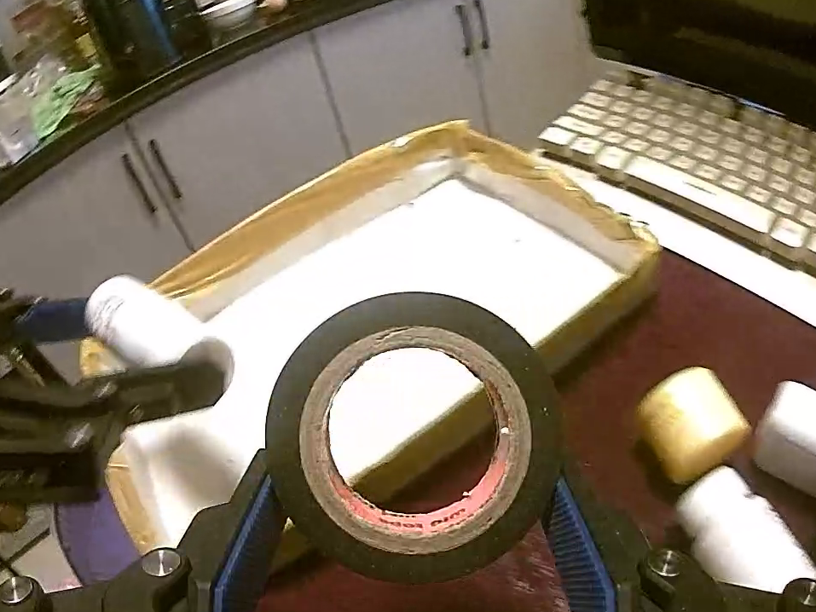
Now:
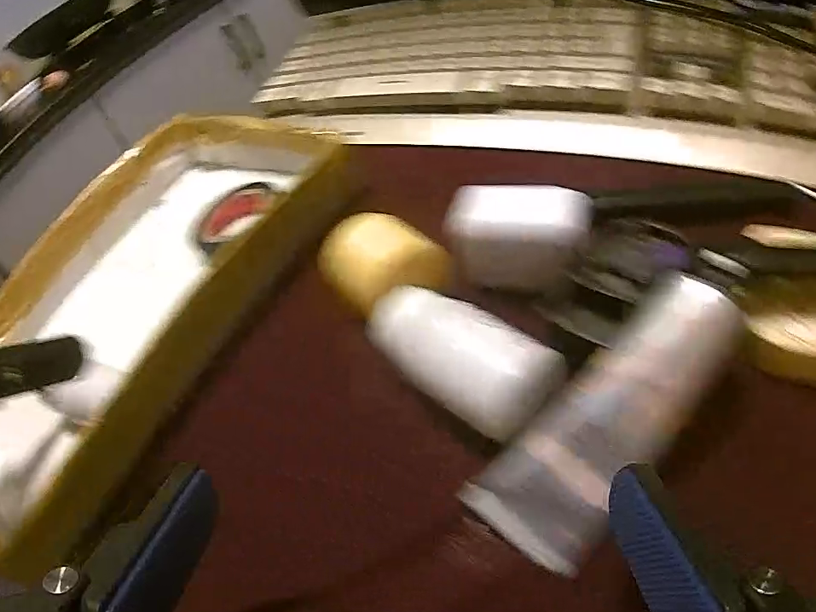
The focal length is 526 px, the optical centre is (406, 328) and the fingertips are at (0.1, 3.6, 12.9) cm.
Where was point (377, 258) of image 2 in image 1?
[709, 437]
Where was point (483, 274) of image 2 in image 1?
[768, 459]
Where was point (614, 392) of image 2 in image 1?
out of view
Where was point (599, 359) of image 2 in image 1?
out of view
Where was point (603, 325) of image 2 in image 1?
out of view
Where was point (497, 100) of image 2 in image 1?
[796, 258]
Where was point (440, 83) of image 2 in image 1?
[748, 215]
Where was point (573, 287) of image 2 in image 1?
out of view
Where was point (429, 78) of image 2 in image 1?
[736, 202]
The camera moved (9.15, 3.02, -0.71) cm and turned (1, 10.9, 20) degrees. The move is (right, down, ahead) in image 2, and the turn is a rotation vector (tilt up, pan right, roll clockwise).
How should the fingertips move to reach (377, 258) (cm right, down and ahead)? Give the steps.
In image 1: (709, 437)
Lens distortion: too large to triangulate
Depth by eye ≈ 19.1 cm
Right of the camera = (x − centre x) × depth / focal length = (377 − 406) × 19.1 / 526 = -1.1 cm
Down from the camera = (y − centre y) × depth / focal length = (258 − 328) × 19.1 / 526 = -2.5 cm
Offset = (right, down, depth) − fingertips = (-1.1, -2.5, 19.1) − (0.1, 3.6, 12.9) = (-1.2, -6.1, 6.2) cm
Between the fingers? no
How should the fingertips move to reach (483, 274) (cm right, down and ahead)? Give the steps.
In image 1: (768, 459)
Lens distortion: too large to triangulate
Depth by eye ≈ 20.1 cm
Right of the camera = (x − centre x) × depth / focal length = (483 − 406) × 20.1 / 526 = 2.9 cm
Down from the camera = (y − centre y) × depth / focal length = (274 − 328) × 20.1 / 526 = -2.1 cm
Offset = (right, down, depth) − fingertips = (2.9, -2.1, 20.1) − (0.1, 3.6, 12.9) = (2.8, -5.7, 7.2) cm
Between the fingers? no
